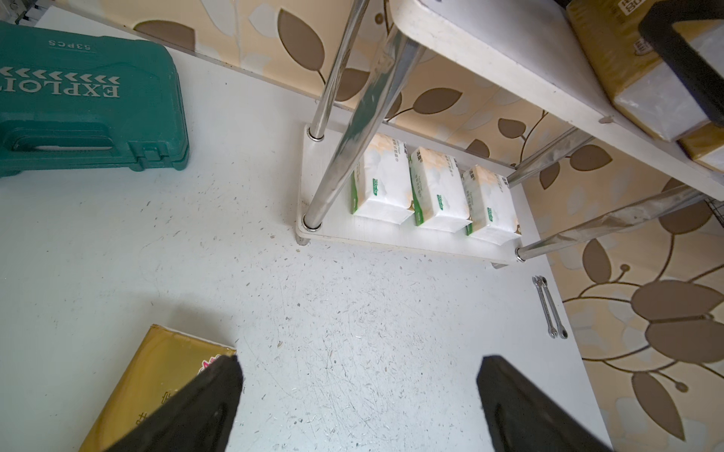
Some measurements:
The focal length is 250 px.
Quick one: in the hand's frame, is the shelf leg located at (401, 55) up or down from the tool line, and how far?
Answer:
The up/down move of the end effector in its own frame that lines it up with the shelf leg located at (401, 55) is 4.2 inches up.
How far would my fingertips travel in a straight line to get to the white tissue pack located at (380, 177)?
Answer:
About 12.2 inches from the white tissue pack located at (380, 177).
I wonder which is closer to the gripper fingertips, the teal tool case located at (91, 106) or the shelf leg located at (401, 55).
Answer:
The shelf leg.
